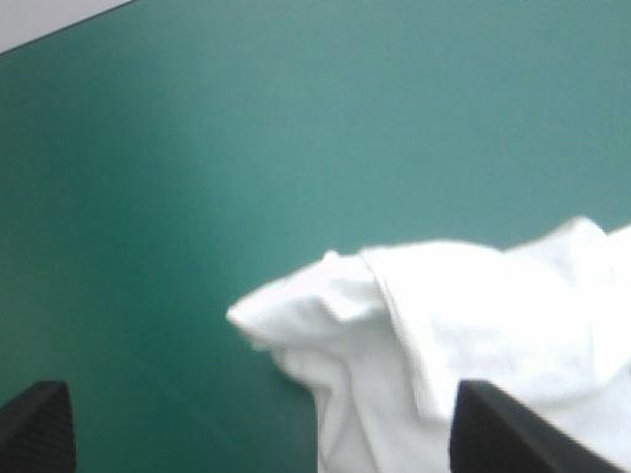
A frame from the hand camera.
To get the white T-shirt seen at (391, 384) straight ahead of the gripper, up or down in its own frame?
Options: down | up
down
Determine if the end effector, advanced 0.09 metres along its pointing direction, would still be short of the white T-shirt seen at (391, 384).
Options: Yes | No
Yes
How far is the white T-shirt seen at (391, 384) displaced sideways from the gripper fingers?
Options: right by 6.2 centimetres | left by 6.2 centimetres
right by 6.2 centimetres
